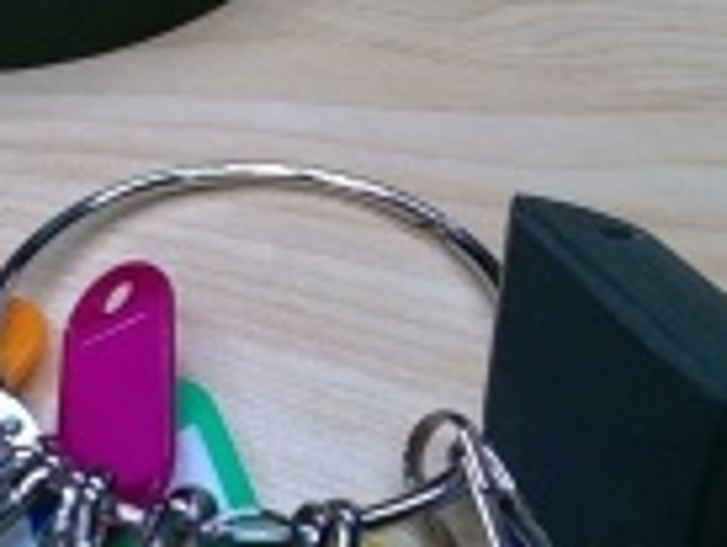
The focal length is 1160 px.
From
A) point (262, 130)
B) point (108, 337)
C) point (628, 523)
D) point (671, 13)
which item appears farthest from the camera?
point (671, 13)

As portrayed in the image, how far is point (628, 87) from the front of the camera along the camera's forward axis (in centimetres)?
23.6

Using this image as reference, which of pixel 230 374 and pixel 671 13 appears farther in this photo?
pixel 671 13

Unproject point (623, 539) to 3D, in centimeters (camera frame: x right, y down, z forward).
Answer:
(1.8, 1.9, 8.8)

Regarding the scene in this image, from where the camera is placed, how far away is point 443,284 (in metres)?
0.20

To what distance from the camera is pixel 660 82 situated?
23.8 cm

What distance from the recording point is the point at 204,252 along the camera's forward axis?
0.20 meters

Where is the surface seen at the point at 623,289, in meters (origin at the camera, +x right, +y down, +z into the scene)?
(0.019, 0.001, 0.091)

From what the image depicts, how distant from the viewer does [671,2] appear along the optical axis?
256 millimetres

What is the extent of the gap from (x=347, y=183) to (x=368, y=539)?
0.08 m

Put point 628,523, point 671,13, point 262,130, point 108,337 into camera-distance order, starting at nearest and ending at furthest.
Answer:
point 628,523
point 108,337
point 262,130
point 671,13

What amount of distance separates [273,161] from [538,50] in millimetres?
62

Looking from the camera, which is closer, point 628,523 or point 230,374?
point 628,523

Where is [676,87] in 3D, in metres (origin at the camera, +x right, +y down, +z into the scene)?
(0.059, -0.036, 0.236)

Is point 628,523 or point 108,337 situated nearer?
point 628,523

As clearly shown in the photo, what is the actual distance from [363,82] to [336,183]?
0.112ft

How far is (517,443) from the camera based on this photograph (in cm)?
10.5

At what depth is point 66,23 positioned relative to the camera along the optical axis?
239 millimetres

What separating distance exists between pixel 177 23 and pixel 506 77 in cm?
7.2

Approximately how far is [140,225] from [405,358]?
0.06 metres

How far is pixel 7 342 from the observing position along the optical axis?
0.18 m

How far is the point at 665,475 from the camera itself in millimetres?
82
